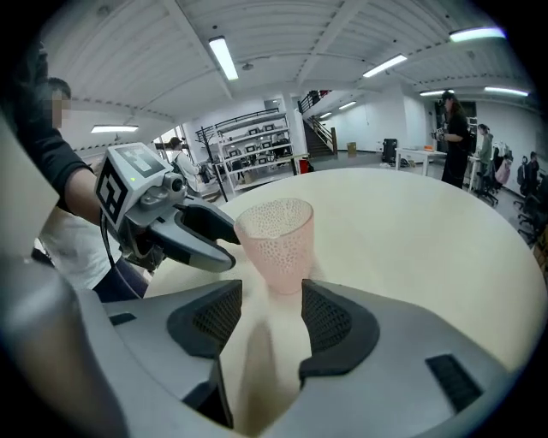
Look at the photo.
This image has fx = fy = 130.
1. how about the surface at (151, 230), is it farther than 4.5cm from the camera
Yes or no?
yes
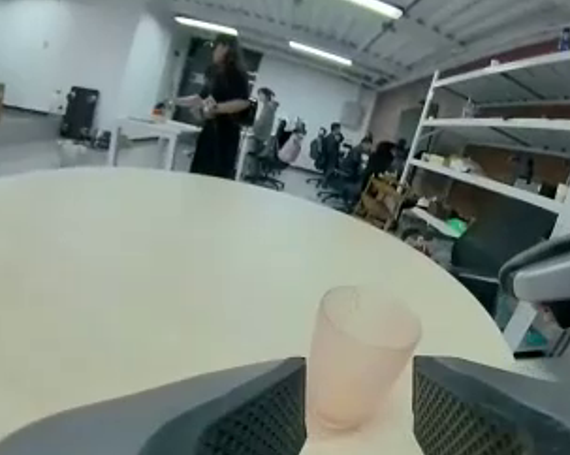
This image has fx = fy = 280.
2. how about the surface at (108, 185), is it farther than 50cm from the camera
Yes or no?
yes
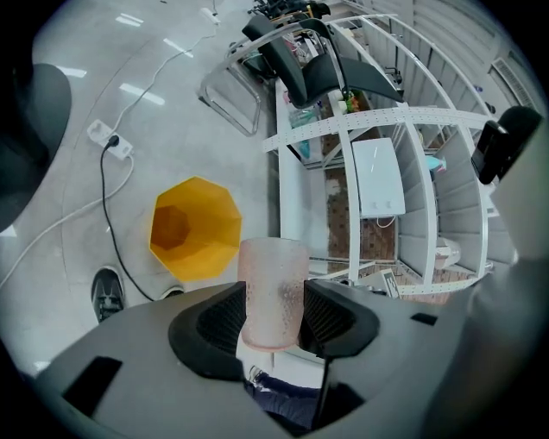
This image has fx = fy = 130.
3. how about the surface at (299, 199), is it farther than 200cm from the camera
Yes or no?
no
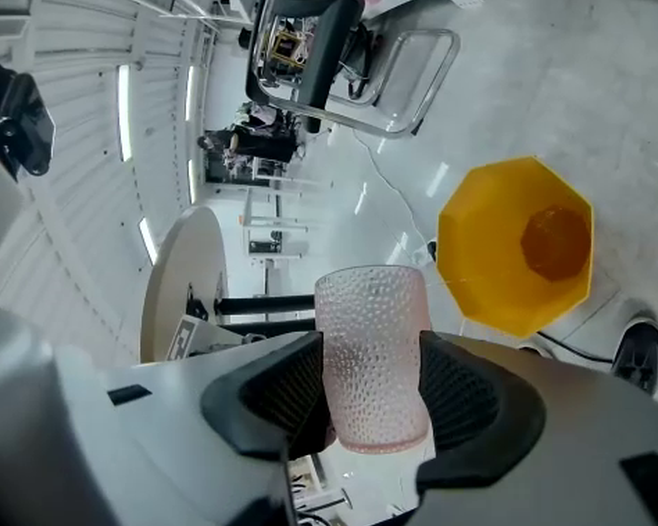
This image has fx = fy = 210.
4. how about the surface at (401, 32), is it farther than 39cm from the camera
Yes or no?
yes
